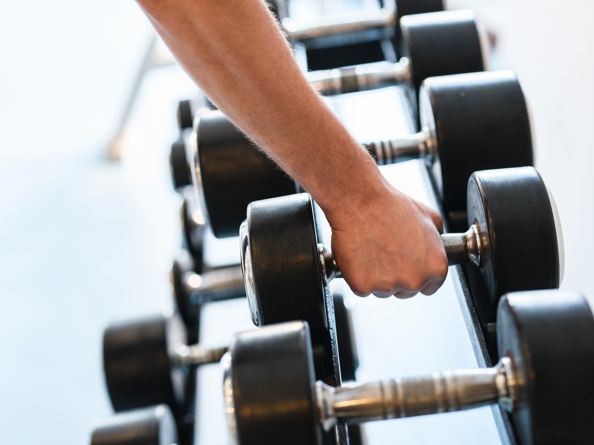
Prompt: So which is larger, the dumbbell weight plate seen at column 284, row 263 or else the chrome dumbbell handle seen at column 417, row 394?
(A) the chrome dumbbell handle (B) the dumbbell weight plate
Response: A

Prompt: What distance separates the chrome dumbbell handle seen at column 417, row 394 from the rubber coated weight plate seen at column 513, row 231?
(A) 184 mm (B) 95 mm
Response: A

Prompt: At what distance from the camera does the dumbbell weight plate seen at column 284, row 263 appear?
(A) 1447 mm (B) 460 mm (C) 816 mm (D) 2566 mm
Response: C

